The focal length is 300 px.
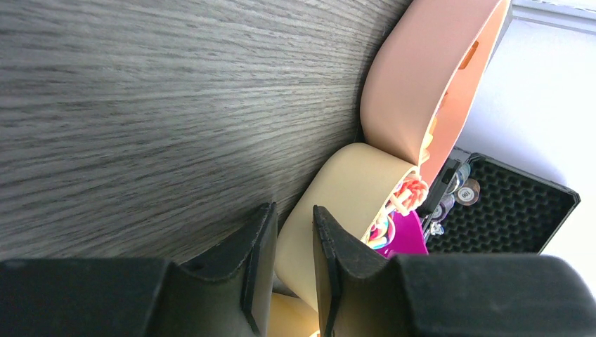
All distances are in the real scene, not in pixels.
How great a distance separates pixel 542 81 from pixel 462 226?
0.328 meters

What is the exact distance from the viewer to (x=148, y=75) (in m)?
0.071

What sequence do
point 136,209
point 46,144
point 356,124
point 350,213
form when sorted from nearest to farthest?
point 46,144 < point 136,209 < point 350,213 < point 356,124

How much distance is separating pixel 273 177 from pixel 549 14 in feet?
2.185

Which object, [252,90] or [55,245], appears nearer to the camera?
[55,245]

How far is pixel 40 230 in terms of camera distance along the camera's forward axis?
0.068 metres

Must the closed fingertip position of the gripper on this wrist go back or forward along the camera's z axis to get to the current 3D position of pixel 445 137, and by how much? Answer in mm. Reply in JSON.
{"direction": "forward", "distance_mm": 148}

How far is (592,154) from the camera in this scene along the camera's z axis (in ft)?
1.843

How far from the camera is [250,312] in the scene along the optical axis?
7.1 cm

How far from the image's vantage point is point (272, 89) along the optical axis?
11.0 centimetres

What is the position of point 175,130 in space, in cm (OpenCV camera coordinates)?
(-3.4, -1.1, 8.5)

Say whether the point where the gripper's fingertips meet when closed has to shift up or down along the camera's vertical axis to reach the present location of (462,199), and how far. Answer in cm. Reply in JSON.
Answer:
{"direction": "down", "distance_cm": 3.5}

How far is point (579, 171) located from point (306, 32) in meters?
0.714

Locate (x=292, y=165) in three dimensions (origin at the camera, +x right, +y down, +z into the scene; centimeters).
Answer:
(-0.2, -0.3, 14.9)

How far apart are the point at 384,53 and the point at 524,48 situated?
612 millimetres

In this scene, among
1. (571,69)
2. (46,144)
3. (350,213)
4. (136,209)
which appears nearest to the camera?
(46,144)

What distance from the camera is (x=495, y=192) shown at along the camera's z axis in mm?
631

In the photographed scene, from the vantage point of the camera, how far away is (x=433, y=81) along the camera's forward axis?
5.47 inches

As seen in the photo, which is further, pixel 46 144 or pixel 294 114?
pixel 294 114

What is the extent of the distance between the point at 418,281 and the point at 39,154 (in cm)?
7.3

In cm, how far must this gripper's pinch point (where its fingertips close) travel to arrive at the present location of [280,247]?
2.8

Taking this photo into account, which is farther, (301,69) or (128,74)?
(301,69)

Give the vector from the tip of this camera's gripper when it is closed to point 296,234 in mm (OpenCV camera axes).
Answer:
(2, 15, 10)

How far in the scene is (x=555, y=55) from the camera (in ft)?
1.839

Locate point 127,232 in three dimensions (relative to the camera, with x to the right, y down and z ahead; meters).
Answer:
(-0.049, 0.018, 0.088)

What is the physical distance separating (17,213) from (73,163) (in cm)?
1.4

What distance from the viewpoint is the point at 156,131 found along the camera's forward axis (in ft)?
0.263
